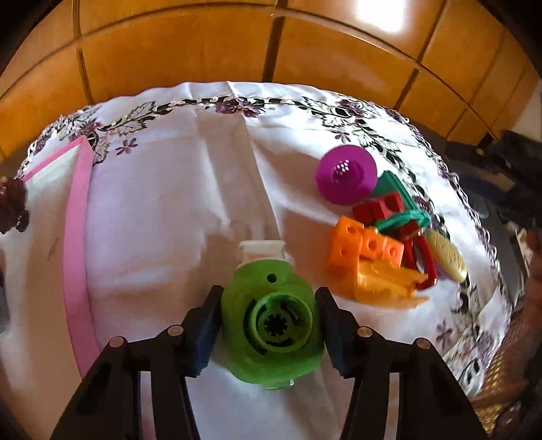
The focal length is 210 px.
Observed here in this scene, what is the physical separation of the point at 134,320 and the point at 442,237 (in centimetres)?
27.4

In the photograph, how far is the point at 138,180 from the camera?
15.3cm

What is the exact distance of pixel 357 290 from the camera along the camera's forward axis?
132 mm

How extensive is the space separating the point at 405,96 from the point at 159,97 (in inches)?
24.07

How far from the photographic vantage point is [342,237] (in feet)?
0.457

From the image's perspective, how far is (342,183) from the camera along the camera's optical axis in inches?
6.66

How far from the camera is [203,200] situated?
0.505 feet

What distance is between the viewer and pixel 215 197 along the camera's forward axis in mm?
158

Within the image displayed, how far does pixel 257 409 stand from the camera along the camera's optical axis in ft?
0.296

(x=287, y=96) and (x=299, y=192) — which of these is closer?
(x=299, y=192)

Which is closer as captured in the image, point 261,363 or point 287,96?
point 261,363

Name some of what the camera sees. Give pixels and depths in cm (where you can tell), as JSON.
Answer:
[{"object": "pink-edged tray", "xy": [78, 237]}, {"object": "purple disc", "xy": [346, 174], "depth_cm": 16.9}, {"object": "white tablecloth", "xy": [176, 210], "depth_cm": 14.6}]

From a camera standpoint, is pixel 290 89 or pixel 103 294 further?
pixel 290 89

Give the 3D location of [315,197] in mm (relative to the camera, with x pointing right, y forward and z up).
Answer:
(41, 179, 35)

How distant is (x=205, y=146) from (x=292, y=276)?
0.511 feet

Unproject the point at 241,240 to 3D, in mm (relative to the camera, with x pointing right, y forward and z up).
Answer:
(-19, 143, -3)

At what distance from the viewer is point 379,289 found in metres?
0.129

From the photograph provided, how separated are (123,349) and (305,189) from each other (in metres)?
0.174
